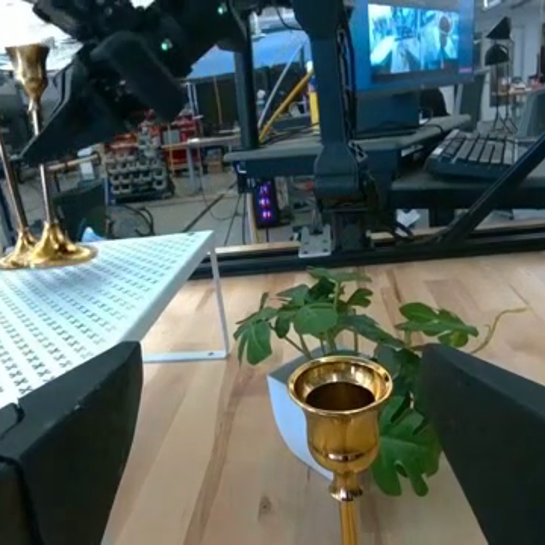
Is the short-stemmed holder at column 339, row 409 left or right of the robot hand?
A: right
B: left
A: right
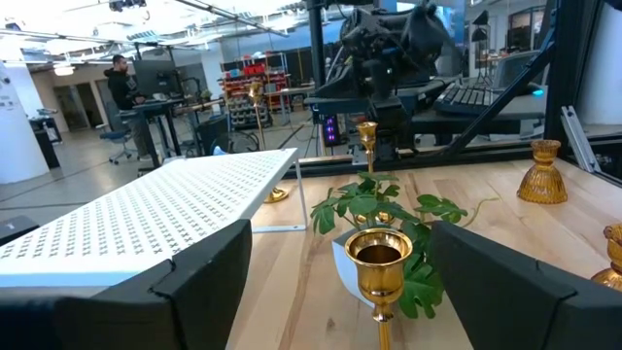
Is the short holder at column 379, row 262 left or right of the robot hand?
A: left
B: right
B: right
